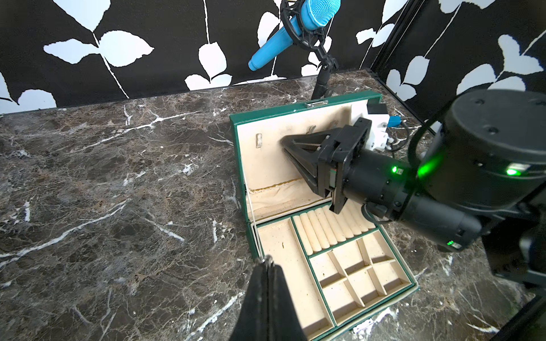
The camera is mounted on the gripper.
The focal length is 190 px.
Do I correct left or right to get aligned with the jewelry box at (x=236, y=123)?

left

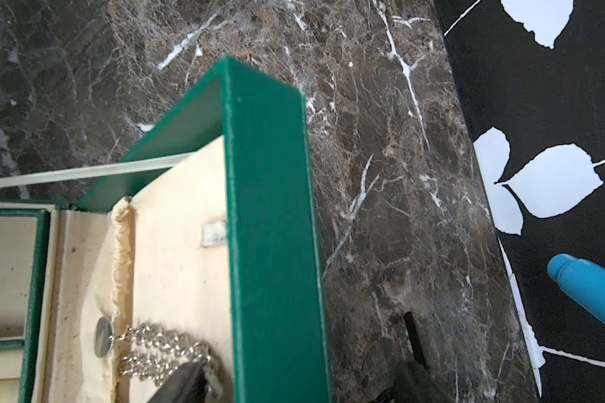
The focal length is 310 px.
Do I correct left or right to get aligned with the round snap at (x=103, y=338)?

left

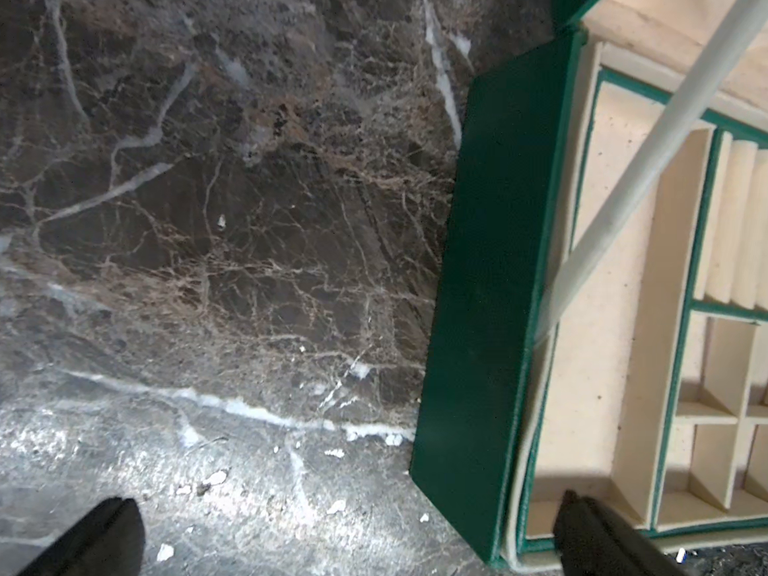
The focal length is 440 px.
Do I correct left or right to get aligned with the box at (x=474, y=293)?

right

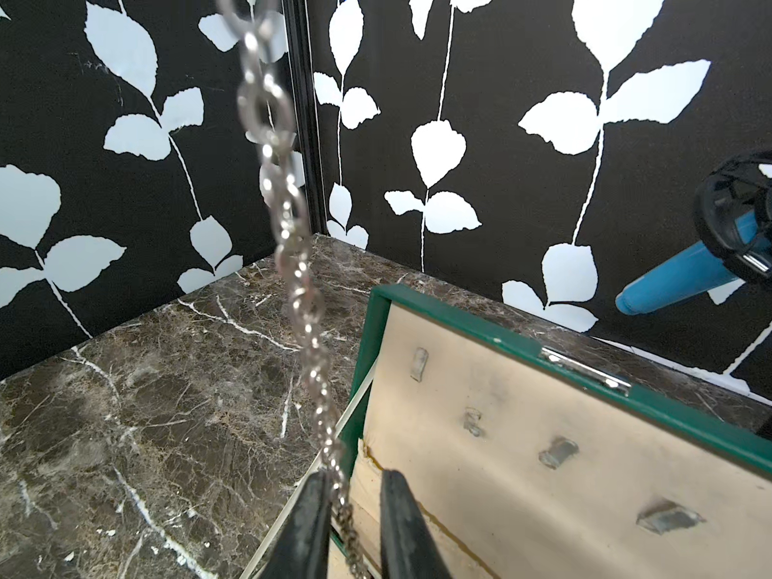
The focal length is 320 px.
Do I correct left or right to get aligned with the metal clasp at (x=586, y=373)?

right

